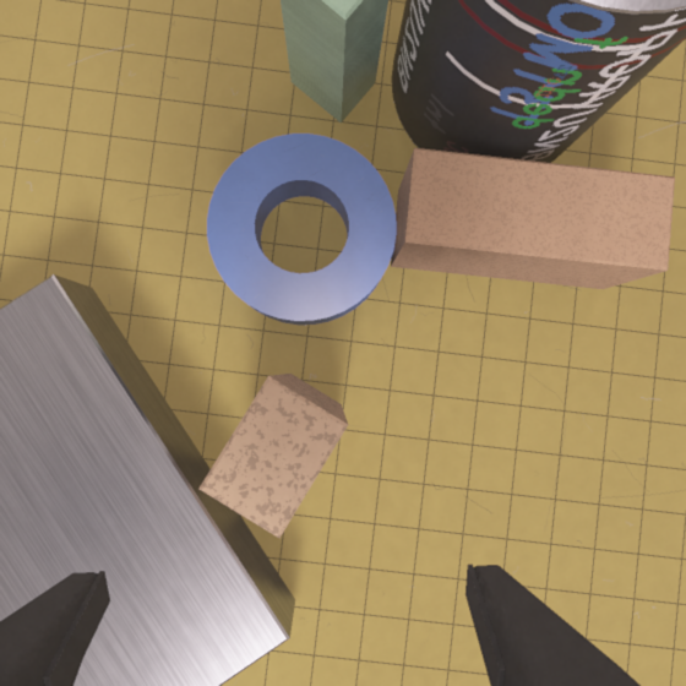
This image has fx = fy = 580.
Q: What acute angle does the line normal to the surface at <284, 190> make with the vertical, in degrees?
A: 90
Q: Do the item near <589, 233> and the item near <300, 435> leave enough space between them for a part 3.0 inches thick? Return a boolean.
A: False
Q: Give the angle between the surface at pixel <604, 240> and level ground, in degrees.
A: 0
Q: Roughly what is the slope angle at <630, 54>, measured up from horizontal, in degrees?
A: 90
